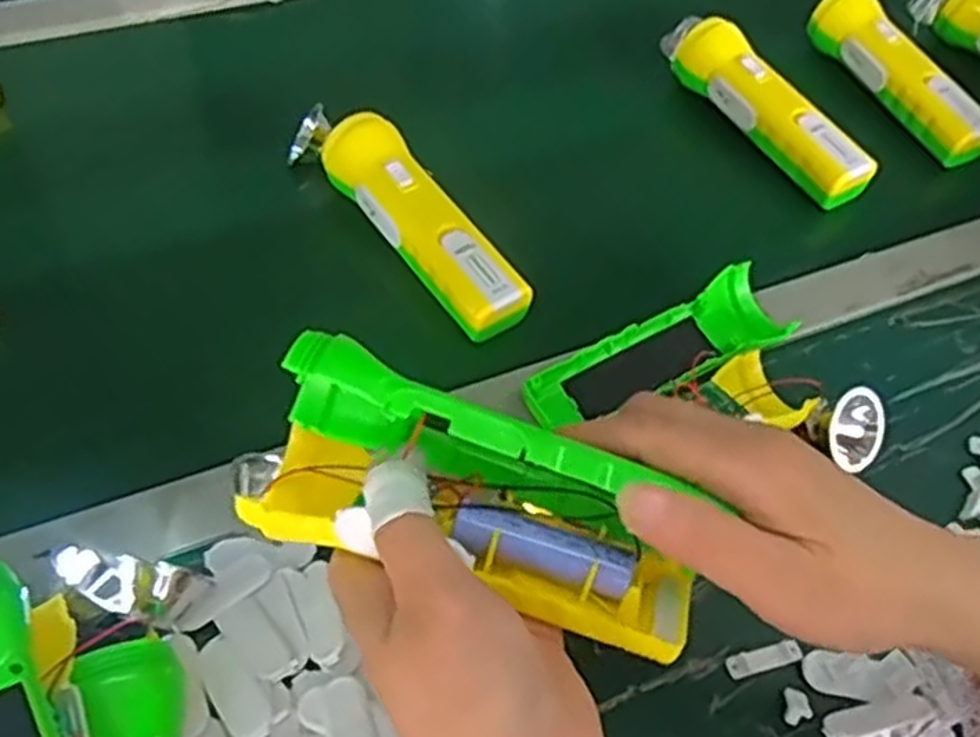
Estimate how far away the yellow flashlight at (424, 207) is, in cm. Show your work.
Edges: (308, 112), (523, 317)
Real span ≈ 18.3 cm
Span in pixels = √((523 - 308)² + (317 - 112)²) = 297 px
Focal length ≈ 920 px
Depth = focal length · real span / span in pixels = 920 · 18.3 / 297 = 56.7 cm
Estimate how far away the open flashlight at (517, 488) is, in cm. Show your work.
Edges: (233, 497), (682, 653)
Real span ≈ 17.2 cm
Span in pixels = √((682 - 233)² + (653 - 497)²) = 475 px
Depth = focal length · real span / span in pixels = 920 · 17.2 / 475 = 33.3 cm
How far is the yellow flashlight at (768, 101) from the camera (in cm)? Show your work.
Edges: (678, 24), (856, 198)
Real span ≈ 18.0 cm
Span in pixels = √((856 - 678)² + (198 - 24)²) = 249 px
Depth = focal length · real span / span in pixels = 920 · 18.0 / 249 = 66.5 cm
